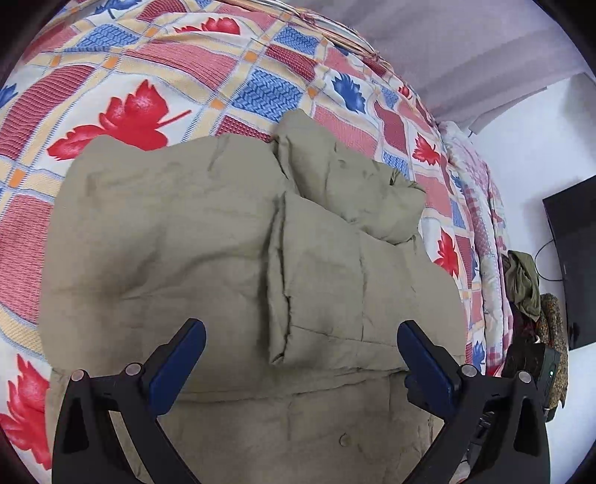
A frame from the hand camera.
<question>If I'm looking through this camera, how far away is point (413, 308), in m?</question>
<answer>0.267</answer>
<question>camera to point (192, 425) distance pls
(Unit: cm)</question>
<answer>11.2</answer>
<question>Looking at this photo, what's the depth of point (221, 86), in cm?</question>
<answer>22.2</answer>
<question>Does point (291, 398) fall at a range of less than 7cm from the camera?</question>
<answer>No</answer>
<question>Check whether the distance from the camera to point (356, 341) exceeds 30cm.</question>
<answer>No</answer>
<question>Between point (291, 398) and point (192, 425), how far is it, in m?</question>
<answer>0.084</answer>
